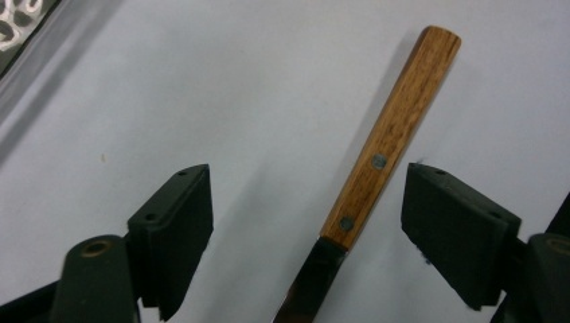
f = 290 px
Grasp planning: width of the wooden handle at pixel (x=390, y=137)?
1.4 cm.
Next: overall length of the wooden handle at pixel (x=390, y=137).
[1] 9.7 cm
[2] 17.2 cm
1
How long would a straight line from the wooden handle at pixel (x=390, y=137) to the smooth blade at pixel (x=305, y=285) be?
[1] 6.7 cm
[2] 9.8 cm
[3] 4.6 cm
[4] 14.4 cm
1
